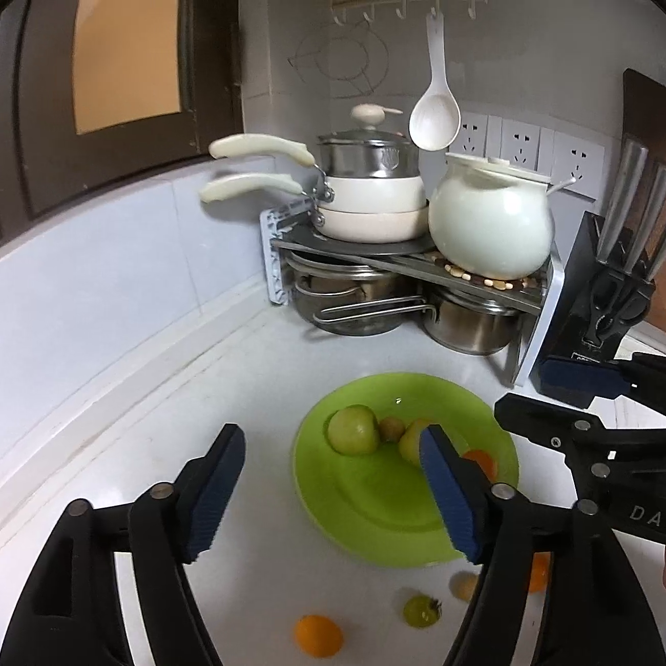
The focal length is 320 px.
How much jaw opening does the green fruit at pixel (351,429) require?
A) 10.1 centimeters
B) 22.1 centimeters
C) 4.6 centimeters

C)

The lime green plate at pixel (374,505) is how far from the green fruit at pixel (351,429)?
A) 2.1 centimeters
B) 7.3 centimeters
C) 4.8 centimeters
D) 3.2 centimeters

B)

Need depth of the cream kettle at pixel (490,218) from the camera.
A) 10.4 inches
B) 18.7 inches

A)

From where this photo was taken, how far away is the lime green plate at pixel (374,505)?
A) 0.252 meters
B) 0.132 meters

A)

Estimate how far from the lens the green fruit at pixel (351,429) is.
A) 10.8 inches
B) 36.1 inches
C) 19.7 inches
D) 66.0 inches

A)

